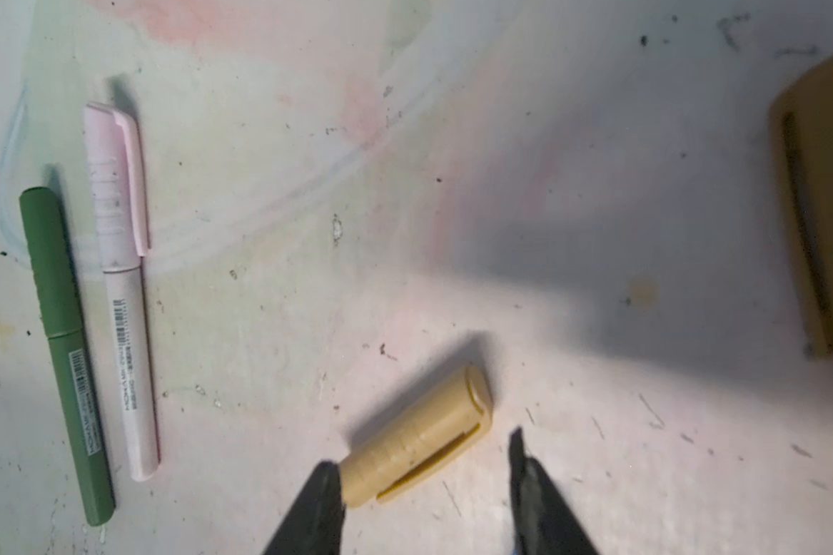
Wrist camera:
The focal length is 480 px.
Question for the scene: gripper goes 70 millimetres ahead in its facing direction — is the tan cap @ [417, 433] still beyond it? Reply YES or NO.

NO

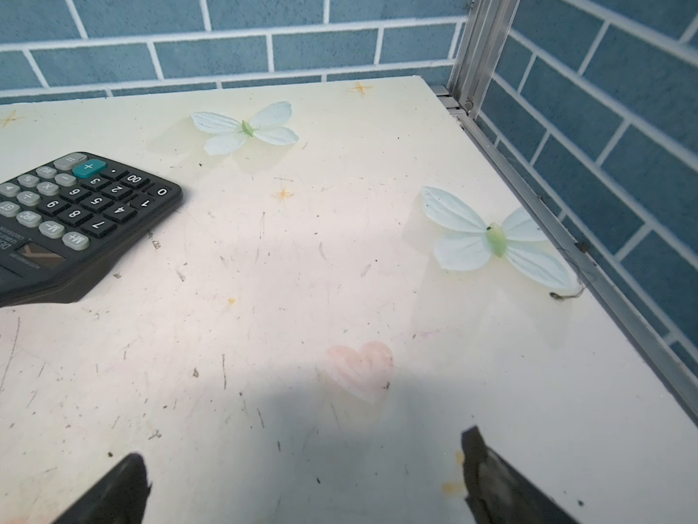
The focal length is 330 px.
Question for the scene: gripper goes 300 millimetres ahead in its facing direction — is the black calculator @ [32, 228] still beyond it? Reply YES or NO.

NO

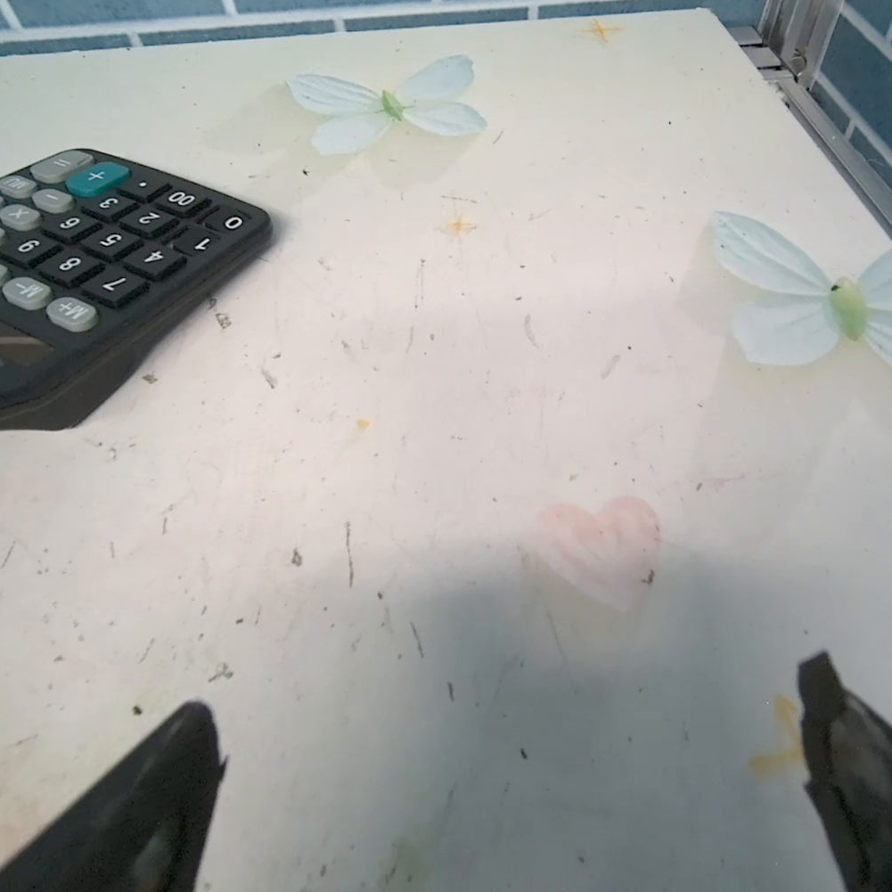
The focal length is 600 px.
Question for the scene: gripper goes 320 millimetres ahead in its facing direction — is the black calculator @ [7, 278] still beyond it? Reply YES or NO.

NO

